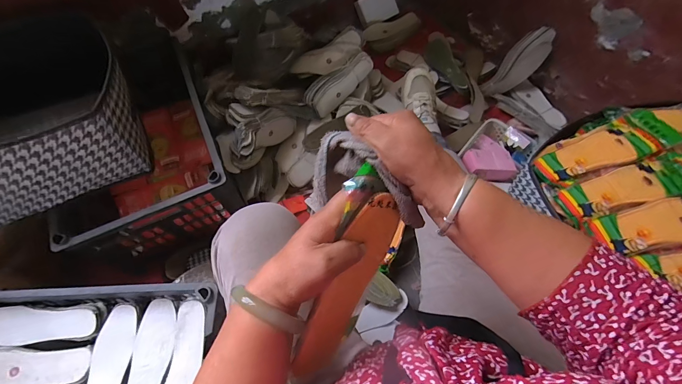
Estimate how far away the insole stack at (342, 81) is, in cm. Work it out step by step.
Opposite edges: (312, 107), (367, 54)
Physical size ≈ 22.9 cm
Size in the image = sqrt((367 - 312)^2 + (107 - 54)^2) = 76 px
Focal length ≈ 320 px
Distance = focal length * physical size / size in the image = 320 * 22.9 / 76 = 96.4 cm
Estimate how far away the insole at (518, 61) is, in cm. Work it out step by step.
Opposite edges: (552, 27), (489, 95)
Physical size ≈ 28.4 cm
Size in the image = sqrt((552 - 489)^2 + (95 - 27)^2) = 93 px
Distance = focal length * physical size / size in the image = 320 * 28.4 / 93 = 97.7 cm
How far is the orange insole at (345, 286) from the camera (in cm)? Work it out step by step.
Opposite edges: (389, 194), (299, 379)
Physical size ≈ 21.2 cm
Size in the image = sqrt((389 - 299)^2 + (379 - 194)^2) = 206 px
Distance = focal length * physical size / size in the image = 320 * 21.2 / 206 = 32.9 cm
